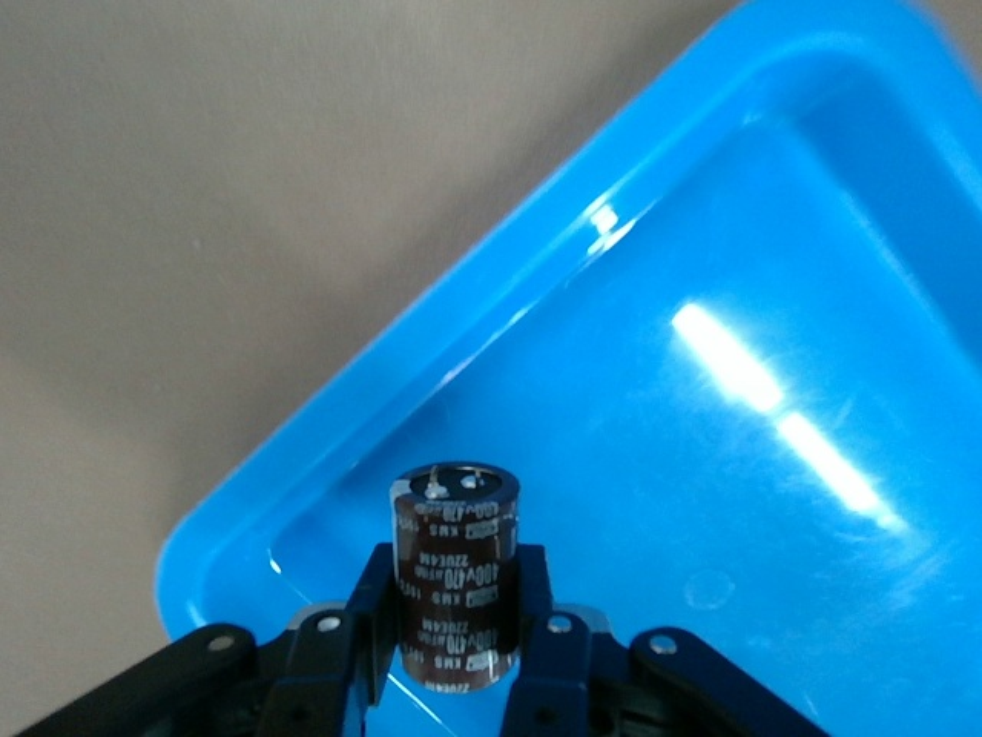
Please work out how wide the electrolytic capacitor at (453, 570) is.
Approximately 2.7 centimetres
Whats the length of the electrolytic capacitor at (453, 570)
Approximately 5.2 centimetres
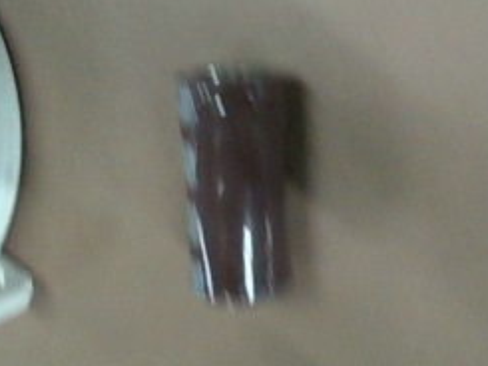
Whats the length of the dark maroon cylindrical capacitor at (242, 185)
Approximately 6.4 centimetres
